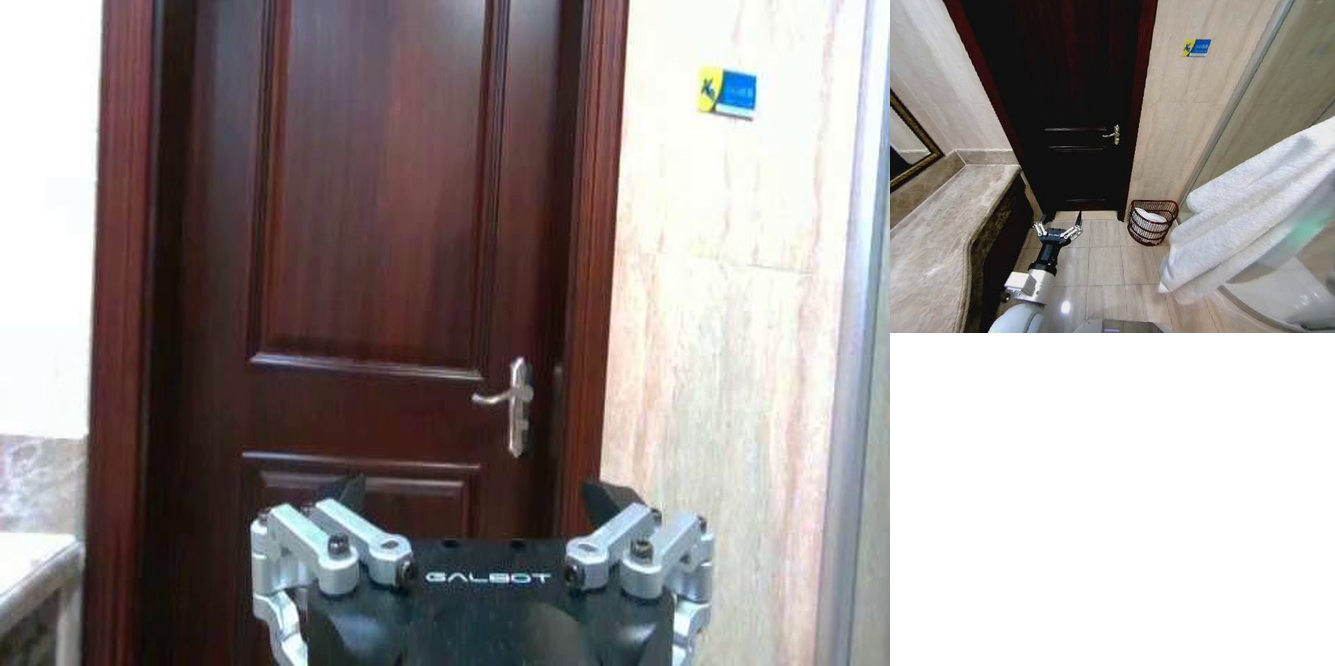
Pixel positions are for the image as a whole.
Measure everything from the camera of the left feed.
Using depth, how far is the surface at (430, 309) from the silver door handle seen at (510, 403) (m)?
Approx. 0.208 m.
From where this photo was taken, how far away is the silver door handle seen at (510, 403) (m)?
Approx. 0.880 m.
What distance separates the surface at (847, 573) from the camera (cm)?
Approx. 86.3 cm.
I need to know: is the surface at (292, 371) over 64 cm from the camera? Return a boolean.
True
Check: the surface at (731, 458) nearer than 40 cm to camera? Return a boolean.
False
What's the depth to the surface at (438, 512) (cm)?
Approx. 87.7 cm.
